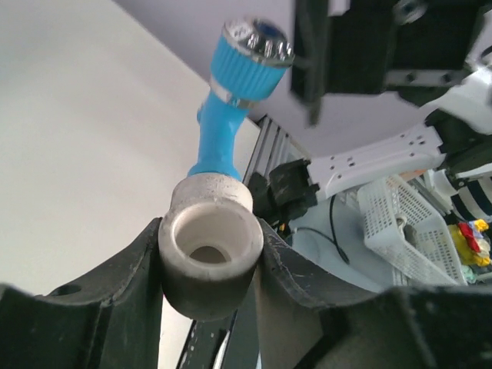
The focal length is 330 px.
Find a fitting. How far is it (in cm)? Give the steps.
Position in the image: (211, 237)
Opposite edges: (183, 315), (232, 178)
Size in the image = sqrt((232 - 183)^2 + (315 - 178)^2) = 145 px
True size: about 5.5 cm
Distance from the camera = focal length * true size / size in the image = 330 * 5.5 / 145 = 12.5 cm
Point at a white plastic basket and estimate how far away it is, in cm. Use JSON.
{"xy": [390, 199], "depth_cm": 82.6}
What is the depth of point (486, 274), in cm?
338.5
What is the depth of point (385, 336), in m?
0.039
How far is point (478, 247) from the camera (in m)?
3.249
